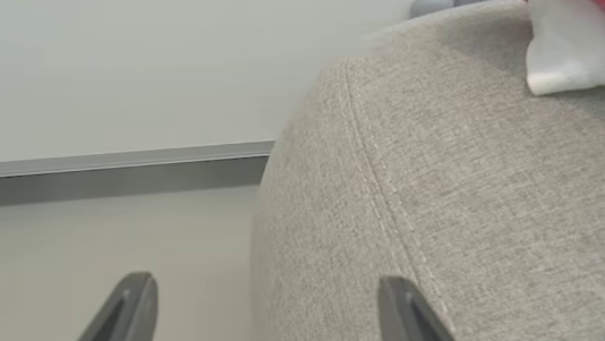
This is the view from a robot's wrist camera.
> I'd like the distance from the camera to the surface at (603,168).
About 7.0 inches.
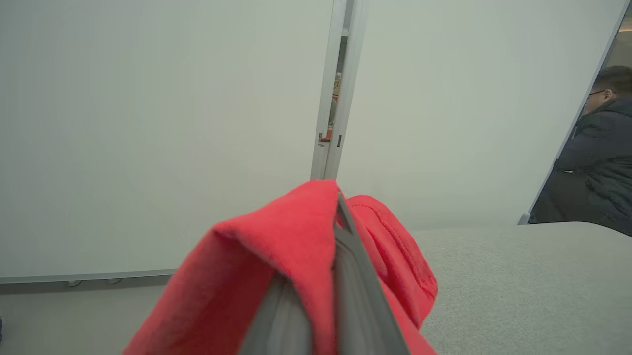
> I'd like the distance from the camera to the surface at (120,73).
About 19.1 inches.
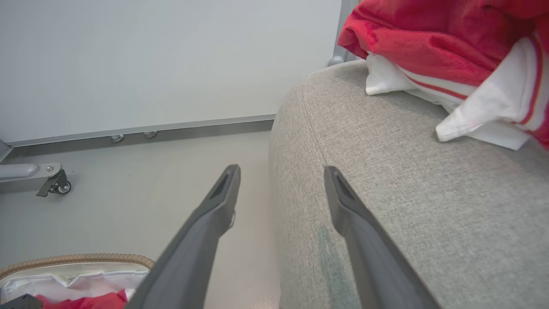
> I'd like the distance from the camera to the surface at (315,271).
About 5.7 inches.
